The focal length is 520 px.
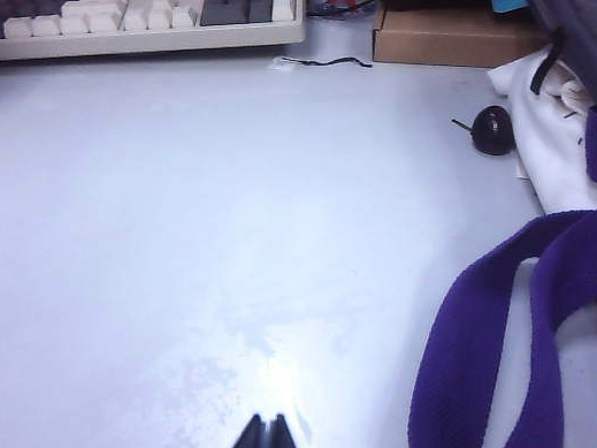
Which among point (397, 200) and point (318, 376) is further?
point (397, 200)

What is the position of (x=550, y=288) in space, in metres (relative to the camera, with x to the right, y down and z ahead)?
(0.104, 0.027, 0.214)

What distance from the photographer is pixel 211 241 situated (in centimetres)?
30.1

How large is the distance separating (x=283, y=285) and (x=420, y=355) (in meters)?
0.08

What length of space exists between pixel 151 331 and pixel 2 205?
5.74 inches

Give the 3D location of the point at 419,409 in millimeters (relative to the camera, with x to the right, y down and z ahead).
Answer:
(49, 76, 214)

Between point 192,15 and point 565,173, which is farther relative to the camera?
point 192,15

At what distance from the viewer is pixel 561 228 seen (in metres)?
0.23

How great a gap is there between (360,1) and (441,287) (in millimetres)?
323

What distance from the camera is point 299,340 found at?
25.2 centimetres

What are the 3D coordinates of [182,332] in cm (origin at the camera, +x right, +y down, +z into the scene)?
(-5.7, 5.3, 25.9)

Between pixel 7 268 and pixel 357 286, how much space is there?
0.626ft

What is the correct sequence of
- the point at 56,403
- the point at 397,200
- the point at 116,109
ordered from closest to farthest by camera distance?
1. the point at 56,403
2. the point at 397,200
3. the point at 116,109

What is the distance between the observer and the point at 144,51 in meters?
0.43

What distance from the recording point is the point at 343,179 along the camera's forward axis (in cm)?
33.3

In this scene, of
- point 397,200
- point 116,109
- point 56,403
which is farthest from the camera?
point 116,109

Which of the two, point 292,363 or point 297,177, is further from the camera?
point 297,177

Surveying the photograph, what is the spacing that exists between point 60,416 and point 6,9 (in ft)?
1.20

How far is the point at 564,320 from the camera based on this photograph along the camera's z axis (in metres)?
0.23

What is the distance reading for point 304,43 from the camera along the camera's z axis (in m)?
0.47

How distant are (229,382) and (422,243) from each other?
128mm

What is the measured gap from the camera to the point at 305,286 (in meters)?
0.27

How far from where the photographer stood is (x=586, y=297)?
22.7 cm
